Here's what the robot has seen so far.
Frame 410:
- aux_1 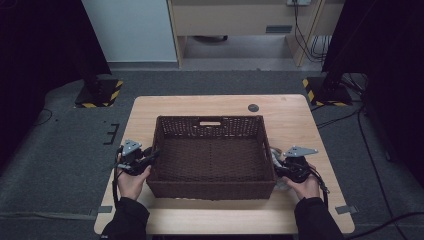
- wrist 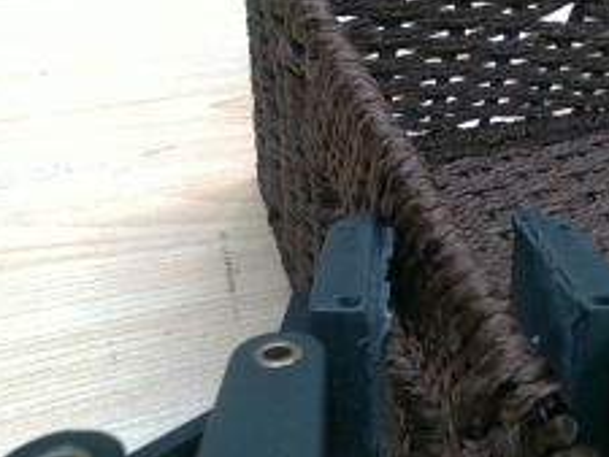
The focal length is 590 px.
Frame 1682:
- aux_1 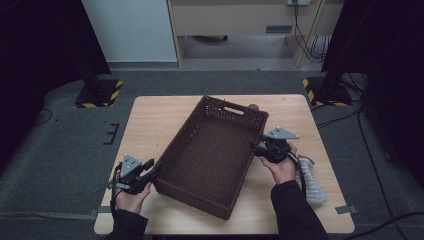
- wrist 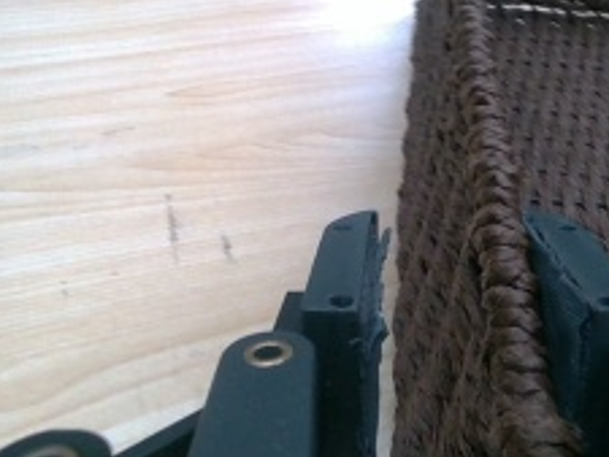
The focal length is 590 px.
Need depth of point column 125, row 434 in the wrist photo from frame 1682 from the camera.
Approximately 202mm
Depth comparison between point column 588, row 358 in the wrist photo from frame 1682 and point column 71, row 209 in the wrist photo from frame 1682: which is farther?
Point column 71, row 209 in the wrist photo from frame 1682
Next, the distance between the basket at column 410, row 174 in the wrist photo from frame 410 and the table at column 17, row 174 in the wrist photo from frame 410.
Approximately 221mm
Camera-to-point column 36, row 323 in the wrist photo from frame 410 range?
Approximately 219mm
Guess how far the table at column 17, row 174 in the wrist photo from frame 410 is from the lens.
Approximately 266mm
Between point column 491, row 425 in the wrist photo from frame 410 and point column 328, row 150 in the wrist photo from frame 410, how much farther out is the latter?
Approximately 63mm
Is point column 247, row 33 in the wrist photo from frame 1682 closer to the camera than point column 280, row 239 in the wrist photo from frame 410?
Nope
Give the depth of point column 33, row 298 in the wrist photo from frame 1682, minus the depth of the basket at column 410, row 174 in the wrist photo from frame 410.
149mm
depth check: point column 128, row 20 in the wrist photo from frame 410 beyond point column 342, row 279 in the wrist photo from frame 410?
Yep
